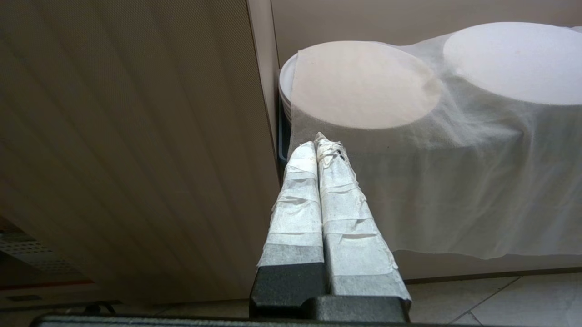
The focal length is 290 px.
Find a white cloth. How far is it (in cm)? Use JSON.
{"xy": [469, 173], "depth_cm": 40.2}
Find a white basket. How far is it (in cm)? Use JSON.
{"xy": [21, 246], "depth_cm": 60.0}
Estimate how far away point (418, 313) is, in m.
0.65
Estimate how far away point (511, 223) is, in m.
0.48
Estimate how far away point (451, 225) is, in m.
0.48
